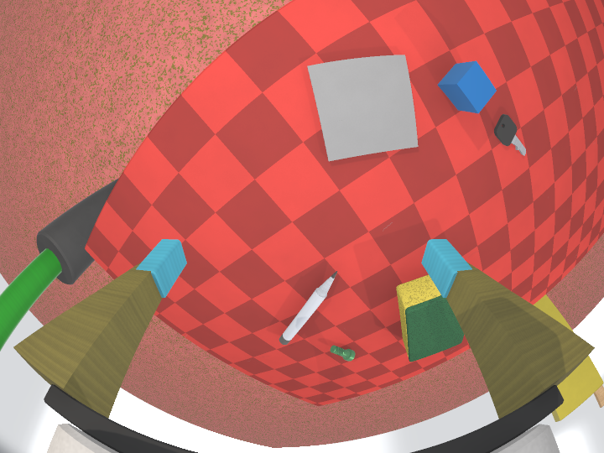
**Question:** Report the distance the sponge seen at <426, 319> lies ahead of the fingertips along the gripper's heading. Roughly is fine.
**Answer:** 6 cm

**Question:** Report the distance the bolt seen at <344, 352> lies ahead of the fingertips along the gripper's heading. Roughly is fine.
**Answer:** 9 cm

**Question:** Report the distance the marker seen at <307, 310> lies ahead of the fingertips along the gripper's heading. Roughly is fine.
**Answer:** 9 cm

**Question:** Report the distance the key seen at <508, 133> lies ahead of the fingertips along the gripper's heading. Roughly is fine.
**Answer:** 9 cm

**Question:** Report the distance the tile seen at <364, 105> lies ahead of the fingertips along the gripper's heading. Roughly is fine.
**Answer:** 9 cm

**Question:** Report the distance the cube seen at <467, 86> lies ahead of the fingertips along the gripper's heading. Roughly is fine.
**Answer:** 6 cm

